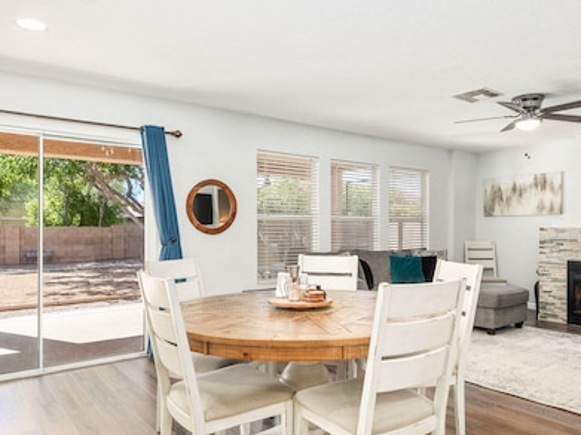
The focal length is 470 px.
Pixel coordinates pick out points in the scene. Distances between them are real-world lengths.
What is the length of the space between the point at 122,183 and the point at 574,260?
17.4ft

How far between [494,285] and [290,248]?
2542 millimetres

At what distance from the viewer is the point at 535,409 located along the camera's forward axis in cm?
298

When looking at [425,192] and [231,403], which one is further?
[425,192]

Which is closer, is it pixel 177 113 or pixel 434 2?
pixel 434 2

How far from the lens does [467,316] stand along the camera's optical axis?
255 cm

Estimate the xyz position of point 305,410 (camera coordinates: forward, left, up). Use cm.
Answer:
(201, -7, -85)

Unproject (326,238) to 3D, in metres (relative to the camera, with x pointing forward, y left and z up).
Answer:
(5.87, -0.46, -0.27)

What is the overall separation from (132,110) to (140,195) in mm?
787

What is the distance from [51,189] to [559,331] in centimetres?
551

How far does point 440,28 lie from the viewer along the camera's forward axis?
2.94 metres

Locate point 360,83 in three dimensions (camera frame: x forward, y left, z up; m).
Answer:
(4.08, -0.60, 1.13)

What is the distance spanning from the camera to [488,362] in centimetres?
400

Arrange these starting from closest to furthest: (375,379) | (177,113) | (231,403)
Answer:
(375,379) → (231,403) → (177,113)

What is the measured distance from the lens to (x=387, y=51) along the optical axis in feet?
10.9

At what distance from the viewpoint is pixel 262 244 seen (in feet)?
17.7

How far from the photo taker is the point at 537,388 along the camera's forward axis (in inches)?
131

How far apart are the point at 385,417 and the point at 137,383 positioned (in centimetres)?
246

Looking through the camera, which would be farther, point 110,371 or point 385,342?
point 110,371

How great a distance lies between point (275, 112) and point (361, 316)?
3.30m

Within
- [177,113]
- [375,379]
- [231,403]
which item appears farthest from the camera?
[177,113]

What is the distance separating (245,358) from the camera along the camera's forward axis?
1889mm

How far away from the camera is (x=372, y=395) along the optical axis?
1.72 metres
